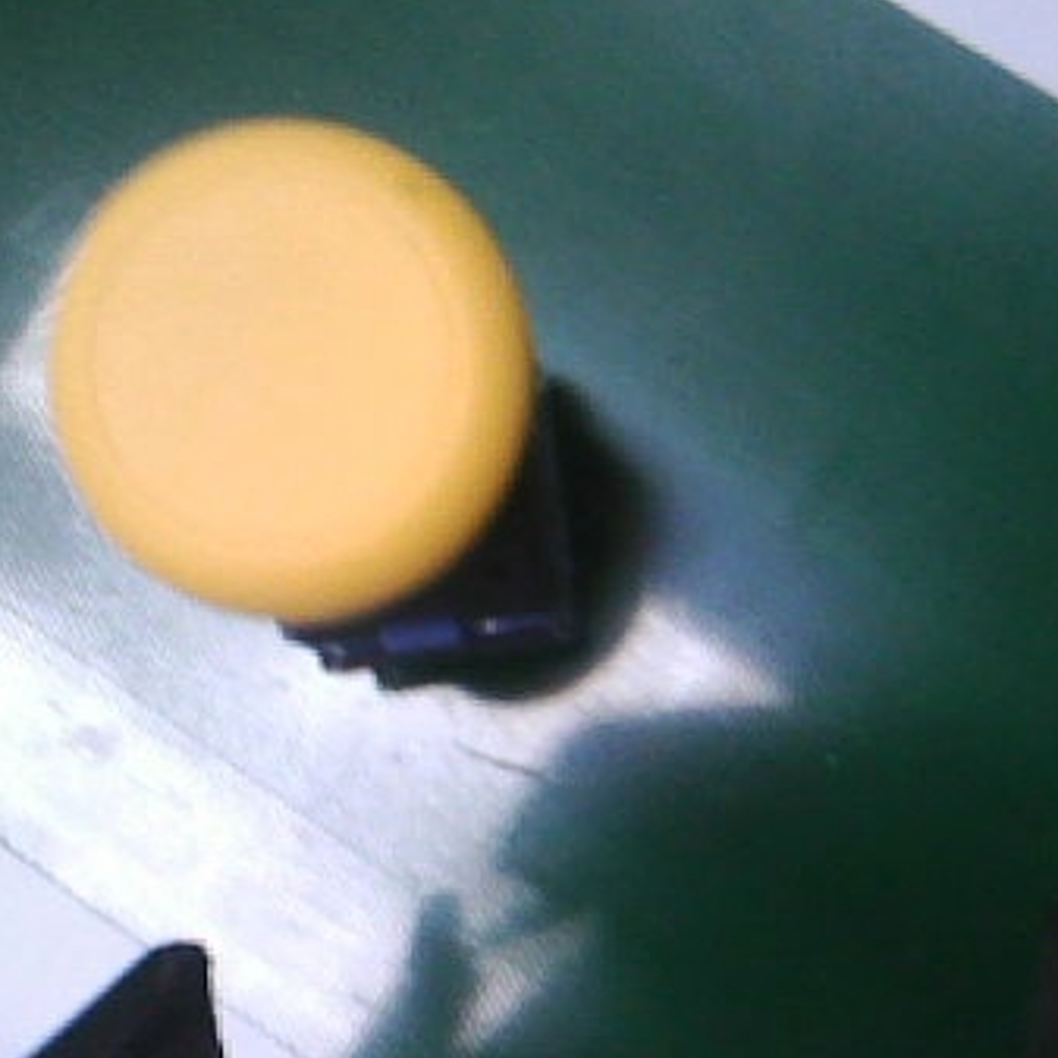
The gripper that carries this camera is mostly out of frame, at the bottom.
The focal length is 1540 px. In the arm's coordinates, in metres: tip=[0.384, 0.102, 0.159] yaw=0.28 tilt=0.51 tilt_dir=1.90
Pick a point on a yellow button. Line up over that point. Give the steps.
Yellow button: at (293, 356)
Going straight down, the gripper lands at: (665, 979)
Error right in the picture ≈ -0.026 m
Error up in the picture ≈ 0.052 m
Picture right, in the arm's axes = (cos(yaw), sin(yaw)) = (cos(0.28), sin(0.28)) = (0.961, 0.276)
Picture up, in the arm's axes = (-sin(yaw), cos(yaw)) = (-0.276, 0.961)
Move = error right × picture right + error up × picture up = -0.026 × (0.961, 0.276) + 0.052 × (-0.276, 0.961) = (-0.039, 0.043) m
Goal = tip + move = (0.384, 0.102) + (-0.039, 0.043) = (0.345, 0.145) m
Length of the move = √((-0.039)² + 0.043²) = 0.058 m
Lined up before the move (within 0.02 m)? 0.058 ≥ 0.02, so no
